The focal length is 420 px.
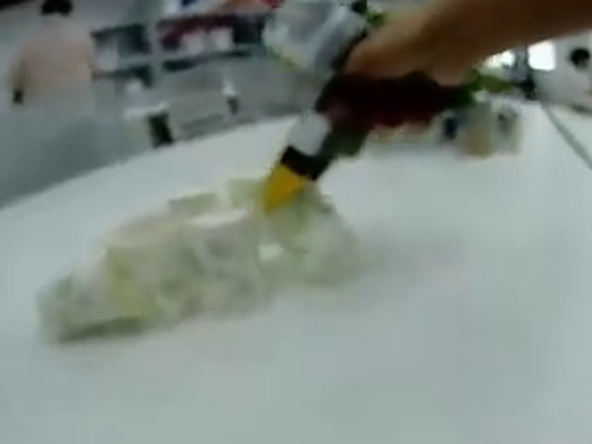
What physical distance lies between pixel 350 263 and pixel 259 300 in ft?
0.32

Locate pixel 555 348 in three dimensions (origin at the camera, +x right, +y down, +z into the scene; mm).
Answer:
(204, 89, 273)

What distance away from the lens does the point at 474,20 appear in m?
0.27

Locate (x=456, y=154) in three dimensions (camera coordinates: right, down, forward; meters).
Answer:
(0.332, -0.149, 0.829)

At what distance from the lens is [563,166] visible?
2.441ft

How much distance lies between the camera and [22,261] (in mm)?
545

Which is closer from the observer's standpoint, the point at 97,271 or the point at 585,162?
the point at 97,271

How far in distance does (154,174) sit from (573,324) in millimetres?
836

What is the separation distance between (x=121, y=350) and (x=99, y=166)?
0.93 meters

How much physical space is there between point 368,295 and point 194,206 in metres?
0.19

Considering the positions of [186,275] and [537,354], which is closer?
[537,354]

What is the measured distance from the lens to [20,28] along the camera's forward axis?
3.80 meters

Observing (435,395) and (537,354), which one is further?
(537,354)

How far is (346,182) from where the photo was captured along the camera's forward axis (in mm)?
680

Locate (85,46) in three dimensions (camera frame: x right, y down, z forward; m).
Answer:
(-1.174, -1.068, 2.066)

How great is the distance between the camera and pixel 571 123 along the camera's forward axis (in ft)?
4.32

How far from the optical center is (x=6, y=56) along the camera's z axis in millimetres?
3774

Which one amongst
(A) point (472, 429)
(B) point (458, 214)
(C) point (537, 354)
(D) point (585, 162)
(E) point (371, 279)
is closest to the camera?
(A) point (472, 429)

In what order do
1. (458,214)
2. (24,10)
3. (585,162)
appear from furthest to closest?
(24,10)
(585,162)
(458,214)

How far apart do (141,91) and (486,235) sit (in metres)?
5.13

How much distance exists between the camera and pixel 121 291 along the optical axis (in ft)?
1.07

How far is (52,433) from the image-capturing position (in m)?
0.24

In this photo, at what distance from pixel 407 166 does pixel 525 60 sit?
1910 mm
